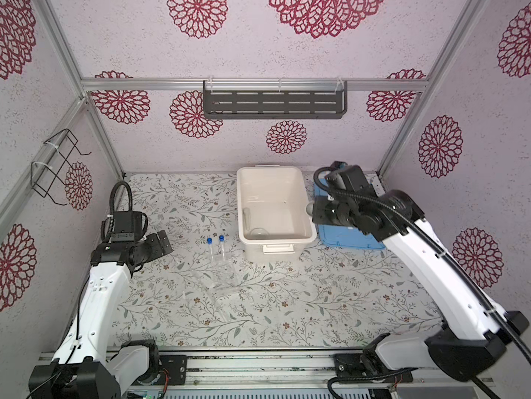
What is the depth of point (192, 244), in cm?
101.5
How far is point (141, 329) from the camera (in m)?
0.828
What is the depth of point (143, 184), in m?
1.206
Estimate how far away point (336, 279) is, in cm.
92.7
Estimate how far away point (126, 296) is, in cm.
89.1
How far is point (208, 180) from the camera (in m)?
1.218
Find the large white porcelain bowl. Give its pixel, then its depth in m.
(259, 232), 1.021 m
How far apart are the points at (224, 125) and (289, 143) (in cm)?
29.1
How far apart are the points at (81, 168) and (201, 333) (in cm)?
70.4
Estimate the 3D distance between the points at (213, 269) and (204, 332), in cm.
20.0
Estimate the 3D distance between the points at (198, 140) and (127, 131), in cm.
28.1
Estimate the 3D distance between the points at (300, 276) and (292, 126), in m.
0.582
